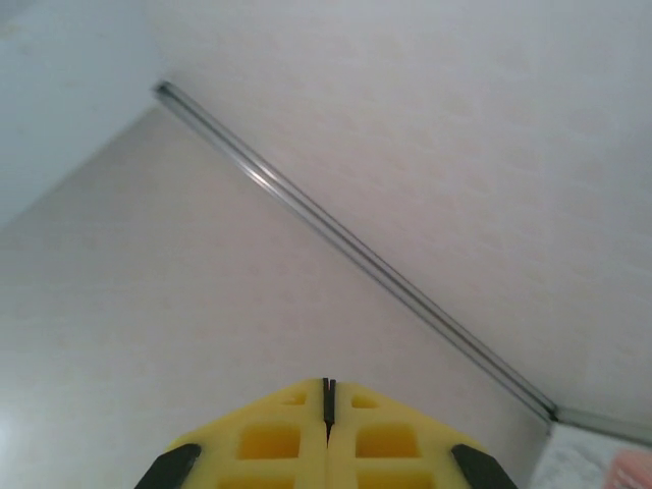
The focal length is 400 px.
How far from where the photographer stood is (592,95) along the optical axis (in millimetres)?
254

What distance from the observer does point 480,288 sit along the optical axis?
577 millimetres

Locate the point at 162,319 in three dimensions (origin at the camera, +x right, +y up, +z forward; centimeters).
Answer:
(-26.2, -11.5, 64.1)

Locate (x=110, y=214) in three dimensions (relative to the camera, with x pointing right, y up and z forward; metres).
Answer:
(-0.351, 0.054, 0.652)

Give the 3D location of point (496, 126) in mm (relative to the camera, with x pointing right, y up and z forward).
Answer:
(136, 97, 320)

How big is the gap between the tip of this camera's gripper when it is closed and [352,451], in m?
0.030

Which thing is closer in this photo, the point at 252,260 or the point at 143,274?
the point at 143,274

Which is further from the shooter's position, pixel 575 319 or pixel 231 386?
pixel 231 386

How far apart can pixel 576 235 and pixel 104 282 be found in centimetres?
63.8

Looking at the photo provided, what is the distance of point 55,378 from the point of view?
1.912ft

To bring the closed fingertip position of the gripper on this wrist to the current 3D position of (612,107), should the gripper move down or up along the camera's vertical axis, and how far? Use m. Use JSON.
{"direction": "up", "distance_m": 0.124}

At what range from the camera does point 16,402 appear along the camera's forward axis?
564mm

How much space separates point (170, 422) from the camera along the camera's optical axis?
614 mm

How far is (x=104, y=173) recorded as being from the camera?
66.2cm

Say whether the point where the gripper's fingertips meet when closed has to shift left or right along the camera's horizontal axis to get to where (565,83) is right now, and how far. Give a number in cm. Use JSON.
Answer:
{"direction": "right", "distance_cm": 15.5}

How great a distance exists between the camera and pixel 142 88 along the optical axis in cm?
66.4

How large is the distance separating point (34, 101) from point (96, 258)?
23.6cm

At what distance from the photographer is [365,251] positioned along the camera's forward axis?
2.407 ft

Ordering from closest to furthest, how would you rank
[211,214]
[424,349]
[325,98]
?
[325,98] < [211,214] < [424,349]

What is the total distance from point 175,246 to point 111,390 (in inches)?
9.45

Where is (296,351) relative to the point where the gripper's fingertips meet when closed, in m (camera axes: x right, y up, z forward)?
(-0.051, -0.144, 0.600)

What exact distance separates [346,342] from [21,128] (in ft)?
1.928

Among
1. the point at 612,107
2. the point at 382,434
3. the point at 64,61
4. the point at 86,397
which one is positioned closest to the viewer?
the point at 382,434

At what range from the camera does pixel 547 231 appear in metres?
0.387

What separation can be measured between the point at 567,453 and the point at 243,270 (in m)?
0.626

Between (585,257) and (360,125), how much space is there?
26.0cm

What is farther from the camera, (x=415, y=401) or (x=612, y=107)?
(x=415, y=401)
